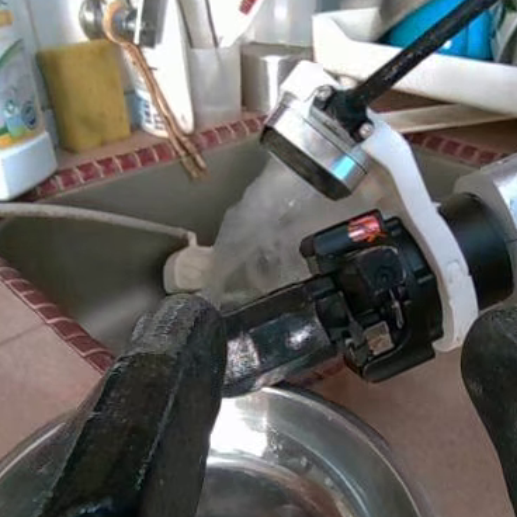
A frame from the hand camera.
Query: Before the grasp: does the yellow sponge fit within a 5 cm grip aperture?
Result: No.
